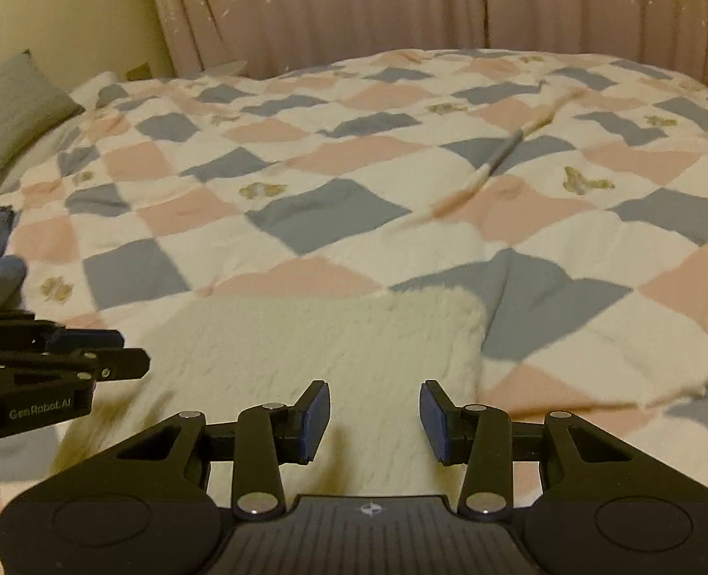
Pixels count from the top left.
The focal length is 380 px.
Point to the pink curtain.
(x=428, y=6)
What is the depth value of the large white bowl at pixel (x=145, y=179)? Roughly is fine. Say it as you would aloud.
can't see any large white bowl
